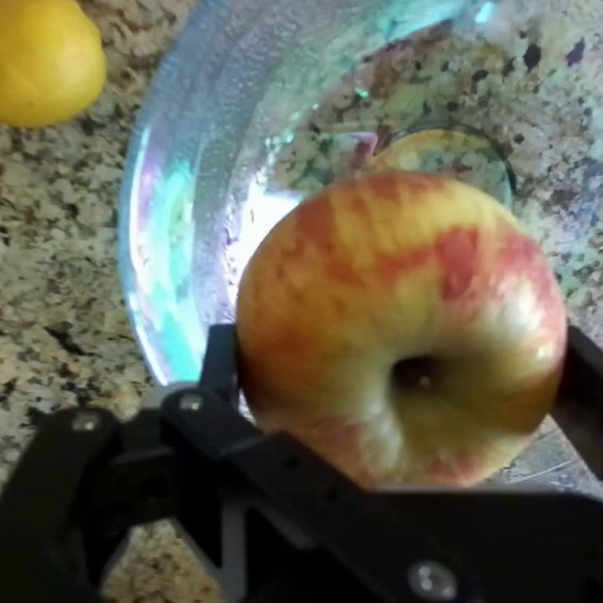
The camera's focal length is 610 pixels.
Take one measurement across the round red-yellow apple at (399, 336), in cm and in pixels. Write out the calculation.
True size ≈ 7.9 cm
Opposite edges: (310, 198), (490, 476)
Size in the image = √((490 − 310)² + (476 − 198)²) = 331 px
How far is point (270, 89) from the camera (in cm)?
30.9
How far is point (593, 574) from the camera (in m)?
0.074
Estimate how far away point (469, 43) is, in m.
0.301
